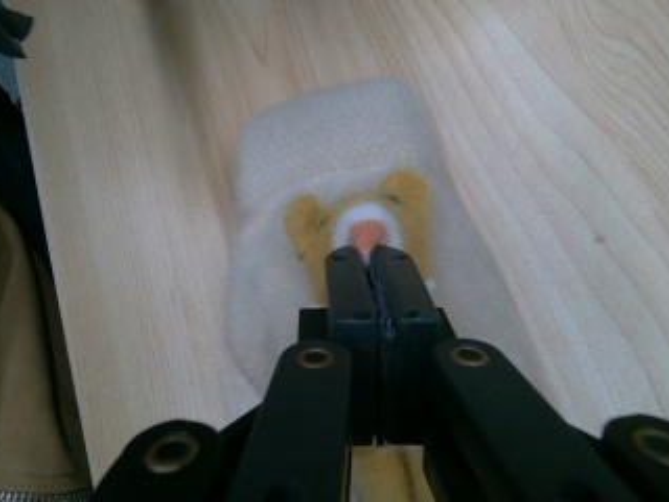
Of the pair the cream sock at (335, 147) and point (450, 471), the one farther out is the cream sock at (335, 147).
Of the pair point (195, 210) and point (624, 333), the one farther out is point (195, 210).
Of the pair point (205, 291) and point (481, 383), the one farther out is point (205, 291).
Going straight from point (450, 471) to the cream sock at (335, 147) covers 0.142m.
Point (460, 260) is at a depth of 0.183m.
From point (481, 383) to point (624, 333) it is 0.149m.
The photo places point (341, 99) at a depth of 0.195m.
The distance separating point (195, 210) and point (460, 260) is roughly 0.119m.
